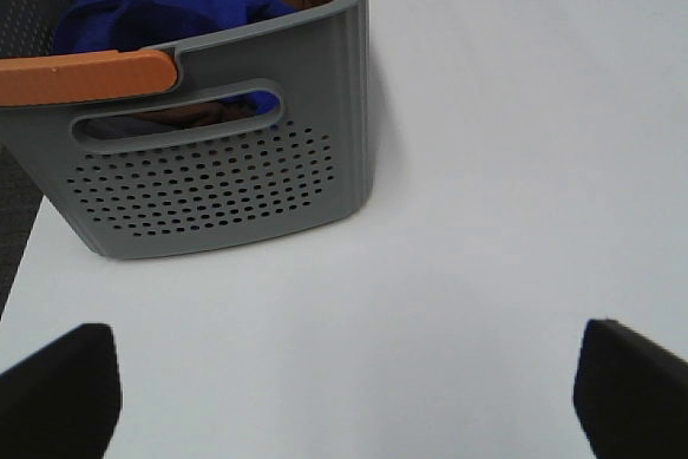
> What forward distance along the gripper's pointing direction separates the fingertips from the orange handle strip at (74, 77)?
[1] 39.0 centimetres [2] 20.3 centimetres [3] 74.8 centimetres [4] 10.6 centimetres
2
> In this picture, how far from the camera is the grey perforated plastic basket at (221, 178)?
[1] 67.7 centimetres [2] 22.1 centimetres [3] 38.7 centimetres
3
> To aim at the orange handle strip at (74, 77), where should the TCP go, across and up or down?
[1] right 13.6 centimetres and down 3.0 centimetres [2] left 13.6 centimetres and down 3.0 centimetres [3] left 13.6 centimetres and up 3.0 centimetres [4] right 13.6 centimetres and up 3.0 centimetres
3
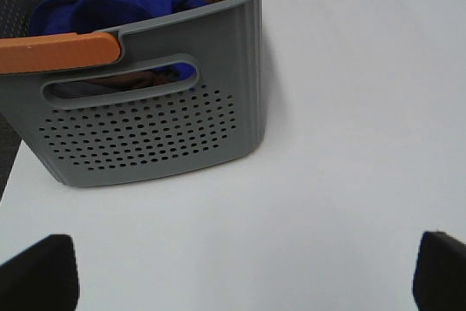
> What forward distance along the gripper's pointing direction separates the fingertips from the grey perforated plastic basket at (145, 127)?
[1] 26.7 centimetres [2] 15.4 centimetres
1
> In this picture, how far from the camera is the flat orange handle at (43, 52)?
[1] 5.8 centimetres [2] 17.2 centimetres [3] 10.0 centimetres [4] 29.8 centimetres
4
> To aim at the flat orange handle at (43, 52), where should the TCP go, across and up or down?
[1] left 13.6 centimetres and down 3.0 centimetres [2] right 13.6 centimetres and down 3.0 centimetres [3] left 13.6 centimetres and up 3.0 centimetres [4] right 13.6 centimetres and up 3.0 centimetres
3
